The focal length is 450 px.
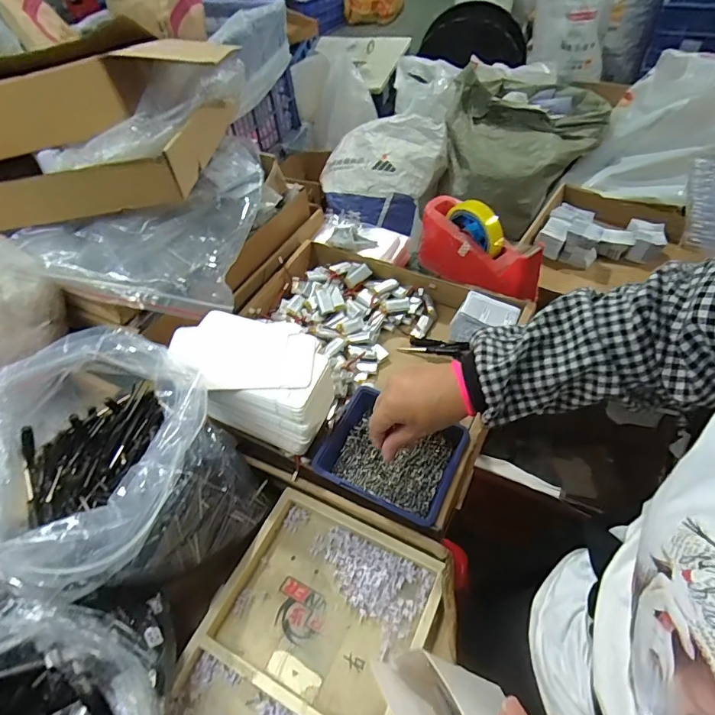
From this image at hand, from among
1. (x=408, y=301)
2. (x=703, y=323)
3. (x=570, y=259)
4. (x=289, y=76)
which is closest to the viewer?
(x=703, y=323)

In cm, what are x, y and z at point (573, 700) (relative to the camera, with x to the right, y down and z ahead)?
(14.6, 23.2, 30.2)

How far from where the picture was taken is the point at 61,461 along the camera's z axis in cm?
47.2

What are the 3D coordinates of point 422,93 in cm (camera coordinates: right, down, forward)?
(22.9, -92.4, 156.5)

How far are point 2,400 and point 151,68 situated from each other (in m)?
0.458

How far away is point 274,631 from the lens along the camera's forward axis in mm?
435

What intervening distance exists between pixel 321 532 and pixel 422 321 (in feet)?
1.103

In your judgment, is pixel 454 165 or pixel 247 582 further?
pixel 454 165

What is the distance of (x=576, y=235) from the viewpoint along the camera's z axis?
897 millimetres

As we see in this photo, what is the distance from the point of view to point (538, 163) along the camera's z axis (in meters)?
1.322

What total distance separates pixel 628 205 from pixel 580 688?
1020 mm

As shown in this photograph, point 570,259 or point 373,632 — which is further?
point 570,259

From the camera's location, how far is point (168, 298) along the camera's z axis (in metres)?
0.534

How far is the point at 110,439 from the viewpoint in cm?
48.4

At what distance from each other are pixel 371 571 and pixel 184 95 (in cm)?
63.7

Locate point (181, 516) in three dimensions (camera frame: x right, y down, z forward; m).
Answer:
(-0.155, 0.140, 0.393)

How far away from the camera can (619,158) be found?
1.316 metres

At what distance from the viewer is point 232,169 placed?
650 millimetres

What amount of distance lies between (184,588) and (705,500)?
45.9 cm

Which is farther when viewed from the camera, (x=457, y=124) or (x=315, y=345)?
(x=457, y=124)

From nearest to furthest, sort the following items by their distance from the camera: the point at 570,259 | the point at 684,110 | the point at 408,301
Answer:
the point at 408,301
the point at 570,259
the point at 684,110

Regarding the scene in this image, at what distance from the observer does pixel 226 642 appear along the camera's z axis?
0.432 metres

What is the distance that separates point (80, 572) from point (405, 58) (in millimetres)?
1949
